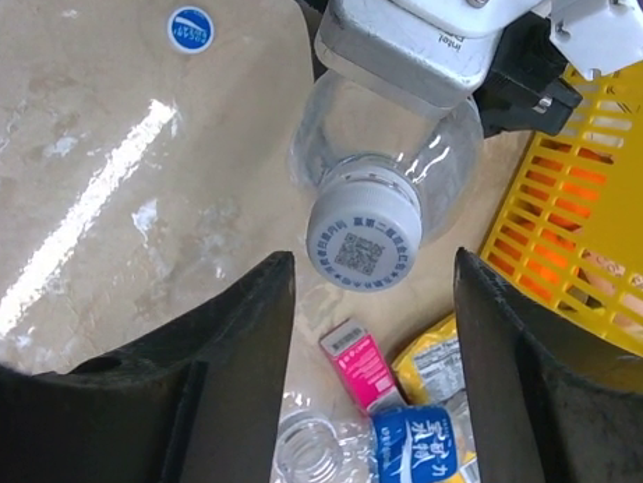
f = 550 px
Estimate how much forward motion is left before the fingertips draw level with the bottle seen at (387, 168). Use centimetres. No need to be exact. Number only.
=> 3
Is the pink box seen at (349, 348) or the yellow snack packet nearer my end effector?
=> pink box
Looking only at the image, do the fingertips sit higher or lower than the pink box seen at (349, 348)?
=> higher
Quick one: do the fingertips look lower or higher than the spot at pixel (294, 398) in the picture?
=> higher
